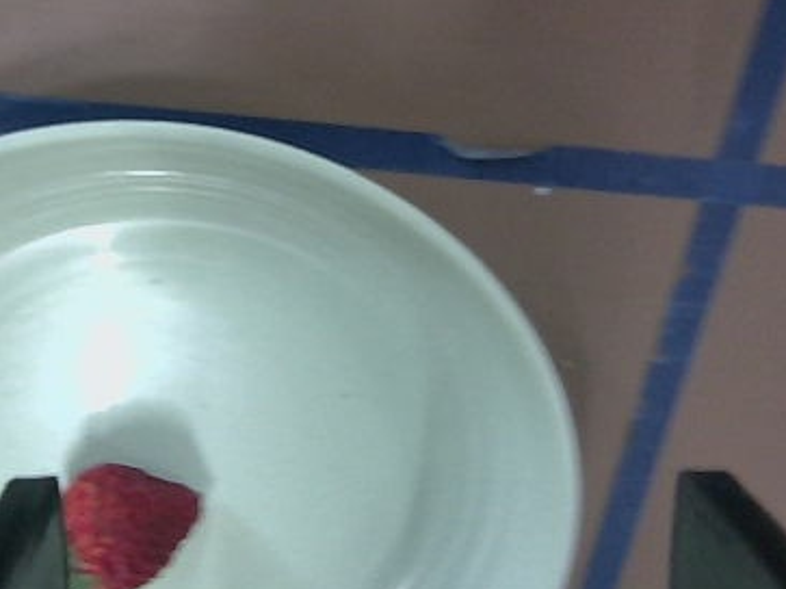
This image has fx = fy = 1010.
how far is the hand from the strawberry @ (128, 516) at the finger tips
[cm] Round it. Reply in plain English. Around 10 centimeters, I'd say.
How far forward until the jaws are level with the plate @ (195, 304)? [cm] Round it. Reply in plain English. 8 centimeters in the pointing direction.
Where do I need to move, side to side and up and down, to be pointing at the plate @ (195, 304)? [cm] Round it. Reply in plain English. 4 centimeters left and 1 centimeter up, then it's aligned.
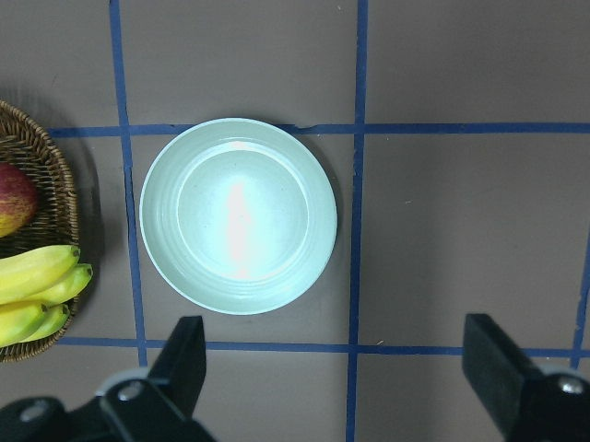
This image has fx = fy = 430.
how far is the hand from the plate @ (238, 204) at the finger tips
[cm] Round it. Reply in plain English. Around 30 centimeters, I'd say.
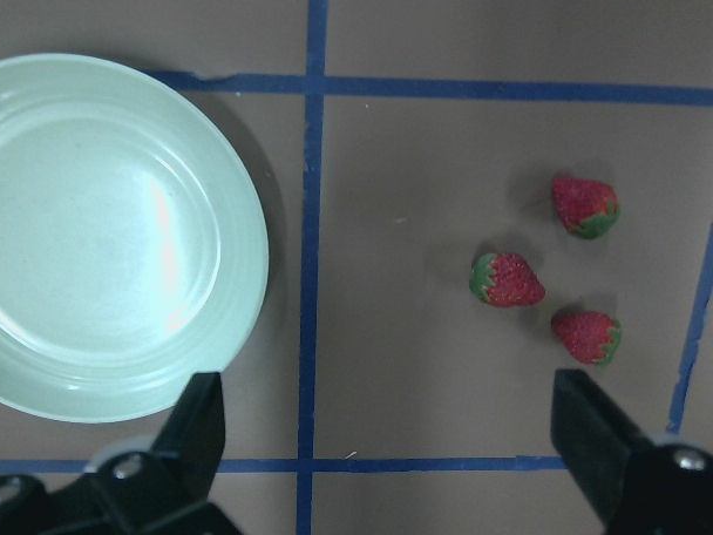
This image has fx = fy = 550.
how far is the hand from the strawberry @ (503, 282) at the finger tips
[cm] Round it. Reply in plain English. Around 15 centimeters, I'd say.
